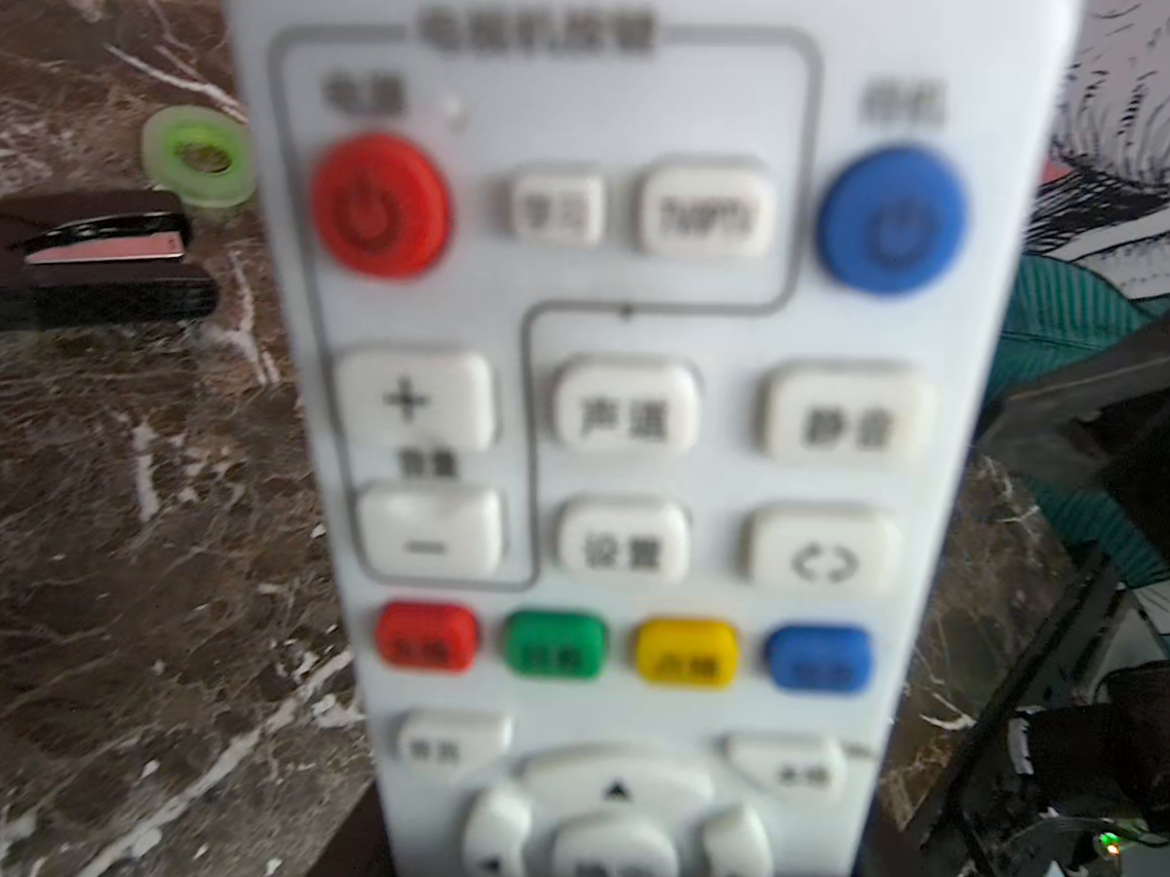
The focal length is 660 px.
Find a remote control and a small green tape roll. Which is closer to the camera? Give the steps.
Remote control: at (646, 196), depth: about 4.2 cm
Small green tape roll: at (198, 155), depth: about 33.2 cm
Compare the depths: 4.2 < 33.2
Answer: remote control
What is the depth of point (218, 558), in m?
0.27
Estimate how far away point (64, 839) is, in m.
0.21
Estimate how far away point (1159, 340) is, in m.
0.17
